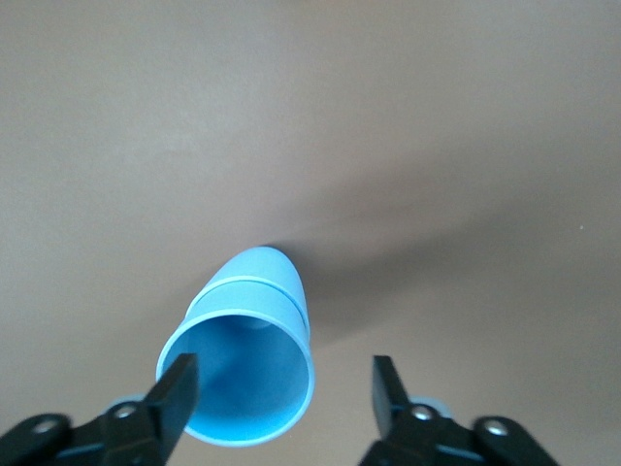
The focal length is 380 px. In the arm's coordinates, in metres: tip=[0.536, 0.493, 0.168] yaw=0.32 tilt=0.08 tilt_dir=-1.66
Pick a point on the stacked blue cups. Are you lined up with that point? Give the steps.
Stacked blue cups: pixel (247, 364)
Where the gripper would land: (304, 266)
Error right in the image ≈ -0.034 m
Error up in the image ≈ -0.039 m
Image right, in the arm's axes = (cos(yaw), sin(yaw)) = (cos(0.32), sin(0.32)) = (0.949, 0.315)
Image up, in the arm's axes = (-sin(yaw), cos(yaw)) = (-0.315, 0.949)
Move = error right * image right + error up * image up = -0.034 * (0.949, 0.315) + (-0.039) * (-0.315, 0.949) = (-0.020, -0.048) m
Goal = tip + move = (0.536, 0.493) + (-0.020, -0.048) = (0.516, 0.445) m
Distance to move = sqrt((-0.020)^2 + (-0.048)^2) = 0.052 m
Lined up (within 0.02 m)? 0.052 >= 0.02, so no
